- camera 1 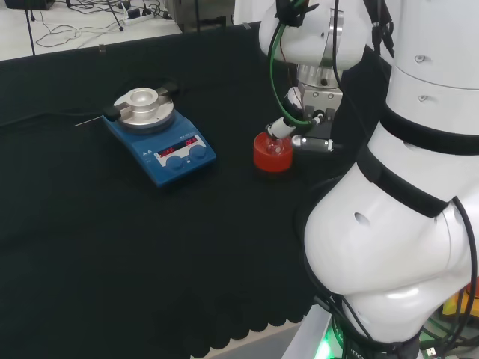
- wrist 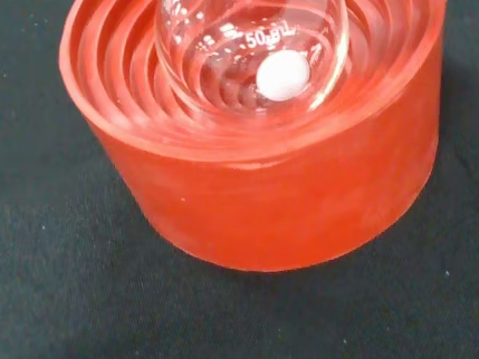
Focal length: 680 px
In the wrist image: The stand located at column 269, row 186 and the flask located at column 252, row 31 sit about 37mm from each other.
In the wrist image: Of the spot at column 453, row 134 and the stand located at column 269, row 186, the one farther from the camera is the spot at column 453, row 134.
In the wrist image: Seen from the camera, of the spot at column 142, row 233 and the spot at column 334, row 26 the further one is the spot at column 142, row 233.
